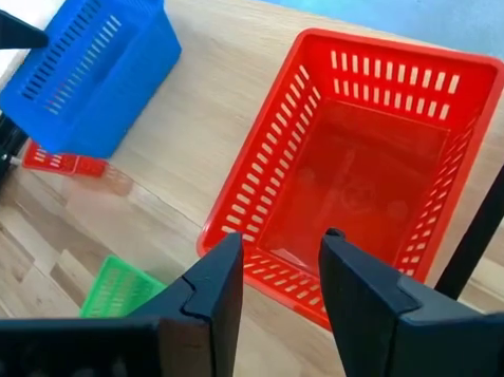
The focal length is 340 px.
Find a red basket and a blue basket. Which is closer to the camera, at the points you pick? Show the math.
Red basket: at (69, 165), depth ≈ 52.7 cm
Blue basket: at (76, 95), depth ≈ 34.9 cm
Comparison: 34.9 < 52.7
Answer: blue basket
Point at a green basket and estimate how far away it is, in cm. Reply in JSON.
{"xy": [125, 287], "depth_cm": 43.8}
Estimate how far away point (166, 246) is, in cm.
44.8
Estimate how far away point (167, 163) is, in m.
0.29
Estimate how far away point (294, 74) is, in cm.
21.5
